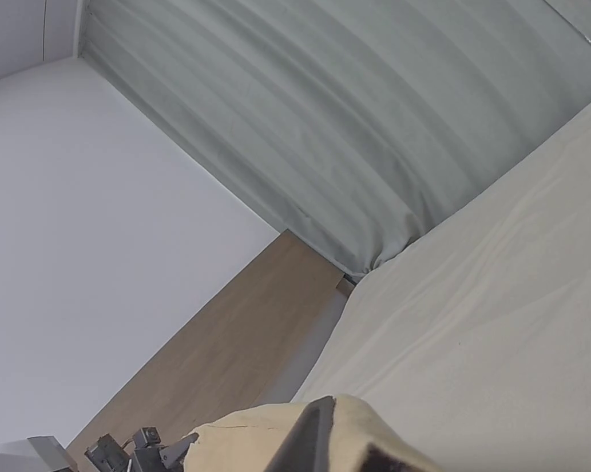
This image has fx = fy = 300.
In this image, the depth of the spot at (179, 260) is roughly 130 cm.
In this image, the depth of the spot at (302, 323) is roughly 129 cm.
Of the pair the spot at (72, 161) and the spot at (74, 231), the one farther out is the spot at (72, 161).
The camera's distance to the spot at (280, 342) comes out to 120 cm.
